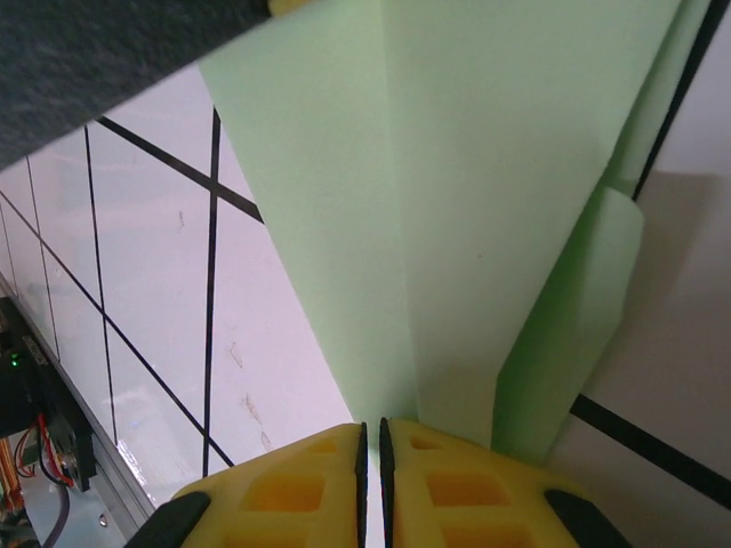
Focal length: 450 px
### How far is the surface at (363,300) from me, looking through this camera (m)? Tell me briefly.
The surface at (363,300) sits about 0.094m away.

### How far does the camera sit from the surface at (187,502) (m)? Tell me briefly.
Roughly 0.061m from the viewpoint.

### What's the distance from my viewpoint to the surface at (411,58) (m)? Tell me briefly.
0.071m from the camera.

### Measure the straight-line distance from the surface at (276,204) to the surface at (411,58). (in m) Tell me briefly.
It comes to 0.047m.

